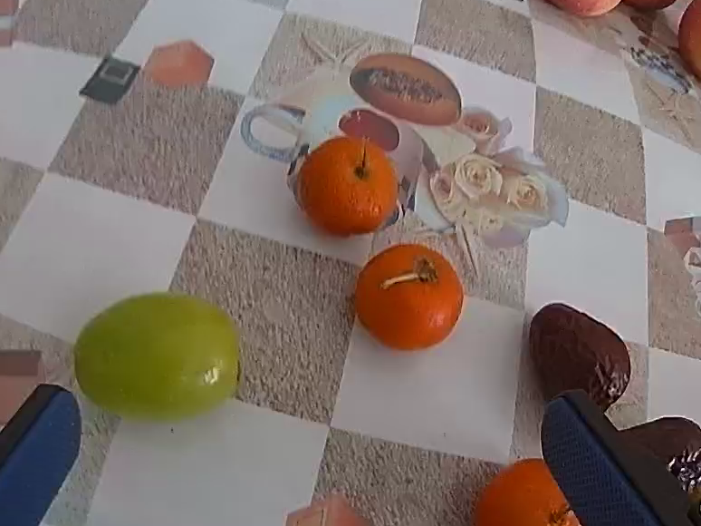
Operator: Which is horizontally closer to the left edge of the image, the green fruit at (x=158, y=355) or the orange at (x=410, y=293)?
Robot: the green fruit
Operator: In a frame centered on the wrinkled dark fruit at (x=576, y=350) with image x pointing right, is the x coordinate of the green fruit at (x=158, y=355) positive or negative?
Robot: negative
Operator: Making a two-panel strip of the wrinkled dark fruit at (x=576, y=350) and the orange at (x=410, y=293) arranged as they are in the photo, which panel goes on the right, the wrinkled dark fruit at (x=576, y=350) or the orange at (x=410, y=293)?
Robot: the wrinkled dark fruit
